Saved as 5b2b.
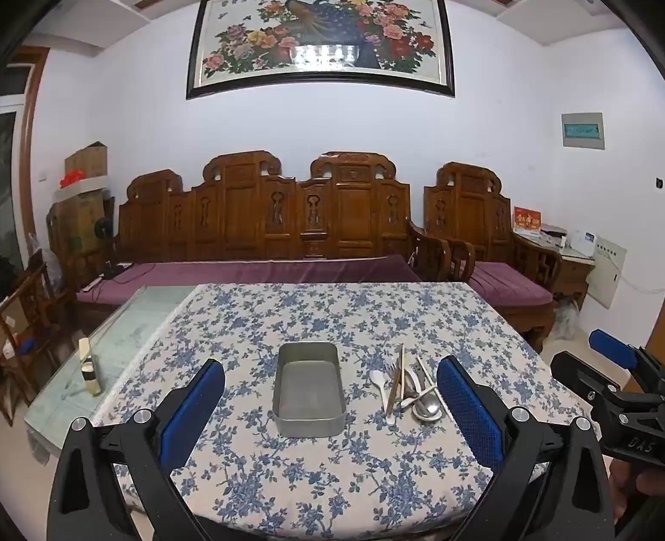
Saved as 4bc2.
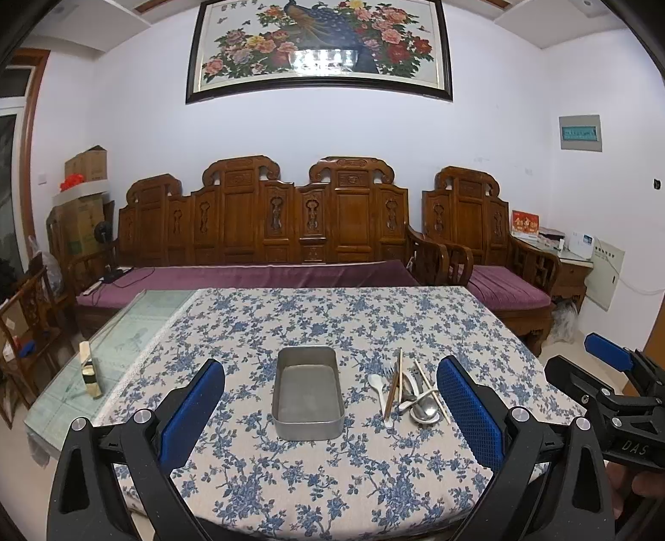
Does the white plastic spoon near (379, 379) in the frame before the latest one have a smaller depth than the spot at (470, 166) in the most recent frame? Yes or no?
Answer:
Yes
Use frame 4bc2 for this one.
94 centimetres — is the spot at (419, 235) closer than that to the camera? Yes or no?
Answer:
No
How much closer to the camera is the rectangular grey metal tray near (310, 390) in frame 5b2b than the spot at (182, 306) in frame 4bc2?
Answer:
32.6 centimetres
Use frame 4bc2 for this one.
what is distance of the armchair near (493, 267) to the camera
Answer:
151.6 centimetres
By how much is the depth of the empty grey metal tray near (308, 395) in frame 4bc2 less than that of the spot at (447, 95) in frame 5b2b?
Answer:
87.6 centimetres
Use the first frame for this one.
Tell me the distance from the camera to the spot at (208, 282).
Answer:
123.6 centimetres
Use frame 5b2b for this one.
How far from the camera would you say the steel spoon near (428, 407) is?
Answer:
41.4 centimetres
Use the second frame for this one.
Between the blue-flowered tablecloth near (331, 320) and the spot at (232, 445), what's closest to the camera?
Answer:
The spot at (232, 445)
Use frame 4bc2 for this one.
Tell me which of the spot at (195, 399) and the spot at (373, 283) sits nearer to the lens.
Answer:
The spot at (195, 399)
